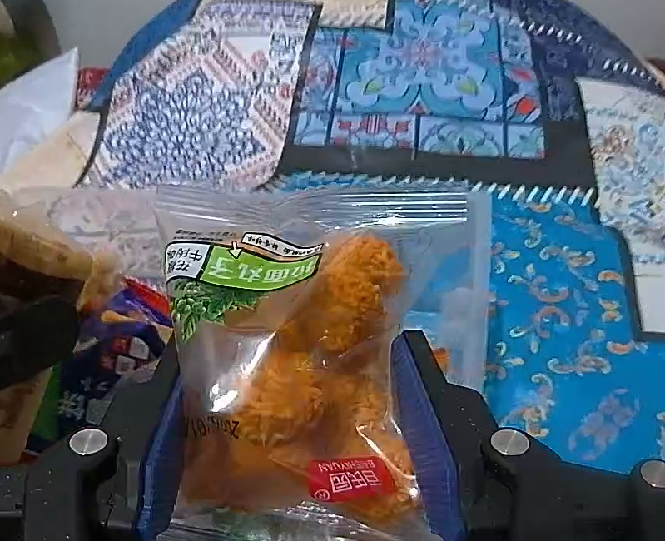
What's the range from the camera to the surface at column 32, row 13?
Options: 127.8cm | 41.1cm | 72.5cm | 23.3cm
127.8cm
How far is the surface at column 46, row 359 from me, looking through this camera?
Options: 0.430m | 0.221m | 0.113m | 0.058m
0.113m
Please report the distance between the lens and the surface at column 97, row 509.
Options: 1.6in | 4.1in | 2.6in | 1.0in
2.6in
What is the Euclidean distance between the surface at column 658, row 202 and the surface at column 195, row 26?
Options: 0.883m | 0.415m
0.415m
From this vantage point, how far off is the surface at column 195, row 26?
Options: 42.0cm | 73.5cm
42.0cm
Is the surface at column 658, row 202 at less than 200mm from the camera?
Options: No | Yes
No
